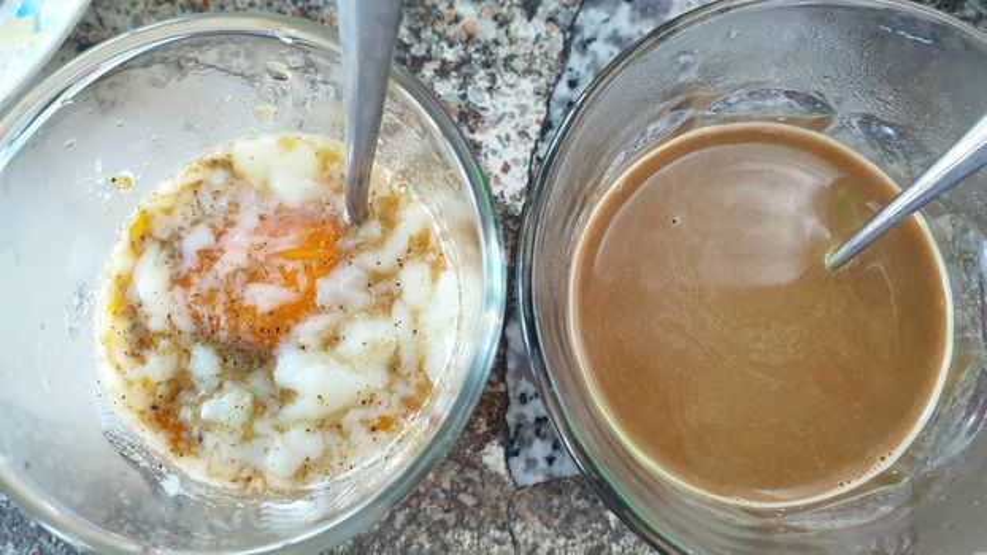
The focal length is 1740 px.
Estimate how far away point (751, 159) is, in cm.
32.7
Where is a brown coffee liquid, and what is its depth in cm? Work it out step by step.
Position in the image: (757, 314)
Edge pixels: (633, 165), (884, 466)
Size in the image = sqrt((884 - 633)^2 + (466 - 165)^2) = 392 px
Actual size ≈ 7.2 cm
Depth = focal length * actual size / size in the image = 1740 * 7.2 / 392 = 32.0 cm
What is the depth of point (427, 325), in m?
0.317
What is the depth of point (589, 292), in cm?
32.1
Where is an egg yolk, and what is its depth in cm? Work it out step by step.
Position in the image: (262, 265)
Edge pixels: (199, 325), (337, 224)
Size in the image = sqrt((337 - 199)^2 + (325 - 224)^2) = 171 px
Actual size ≈ 3.2 cm
Depth = focal length * actual size / size in the image = 1740 * 3.2 / 171 = 32.6 cm
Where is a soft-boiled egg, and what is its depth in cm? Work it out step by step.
Position in the image: (275, 316)
Edge pixels: (107, 370), (446, 262)
Size in the image = sqrt((446 - 107)^2 + (370 - 262)^2) = 356 px
Actual size ≈ 6.6 cm
Depth = focal length * actual size / size in the image = 1740 * 6.6 / 356 = 32.3 cm
